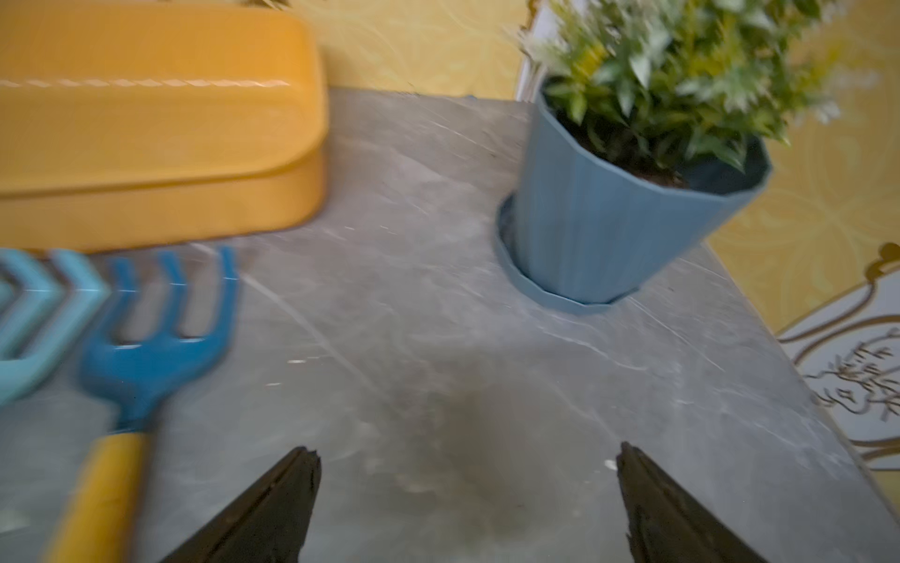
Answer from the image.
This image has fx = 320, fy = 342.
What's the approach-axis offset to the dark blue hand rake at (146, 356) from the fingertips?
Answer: around 8.7 cm
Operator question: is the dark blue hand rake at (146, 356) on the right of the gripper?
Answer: no
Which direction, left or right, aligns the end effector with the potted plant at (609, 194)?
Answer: right
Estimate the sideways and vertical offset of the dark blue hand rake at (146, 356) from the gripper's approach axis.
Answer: left by 18.8 cm / down by 3.3 cm
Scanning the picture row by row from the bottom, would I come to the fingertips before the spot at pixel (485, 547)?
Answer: no
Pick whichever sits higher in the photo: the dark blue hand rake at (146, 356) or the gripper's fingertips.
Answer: the dark blue hand rake at (146, 356)
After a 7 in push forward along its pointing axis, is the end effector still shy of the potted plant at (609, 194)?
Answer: no
